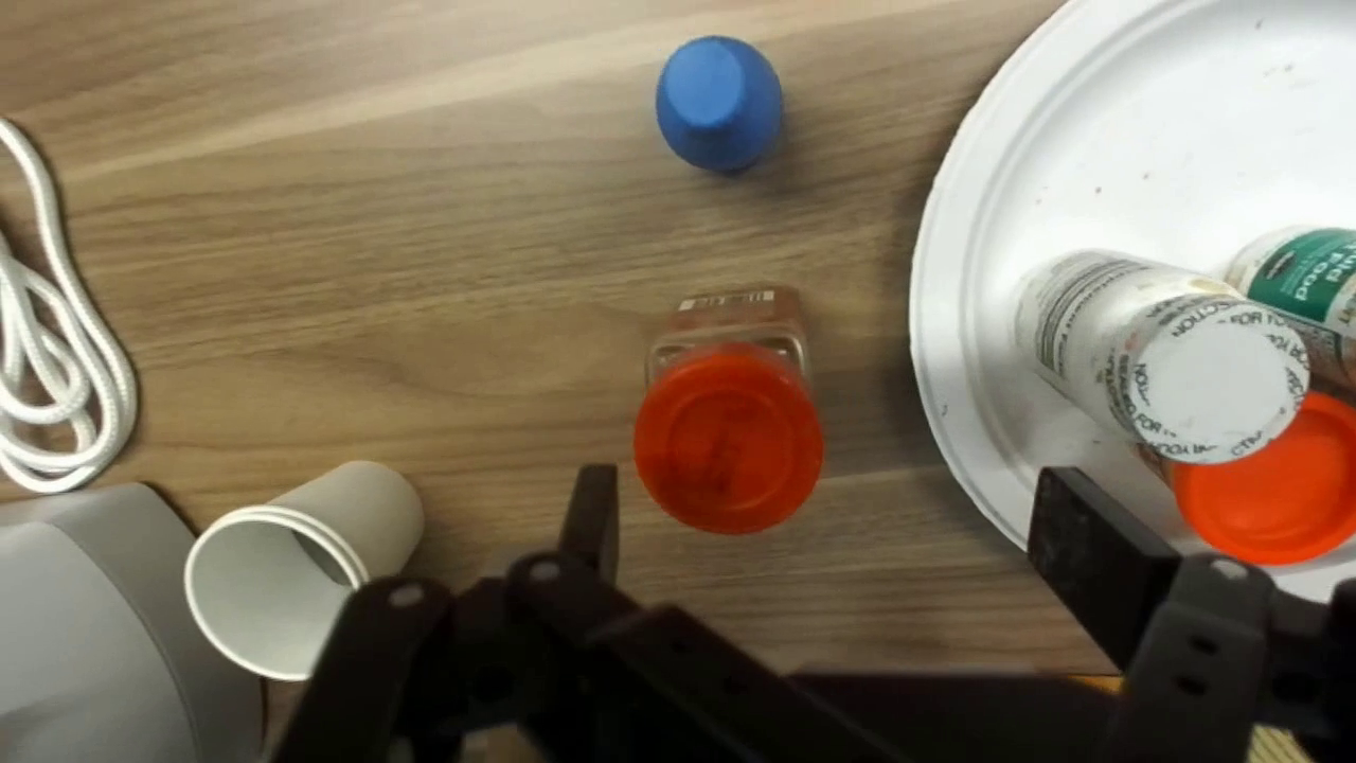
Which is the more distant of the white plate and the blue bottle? the white plate
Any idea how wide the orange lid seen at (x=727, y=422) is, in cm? approximately 4.2 cm
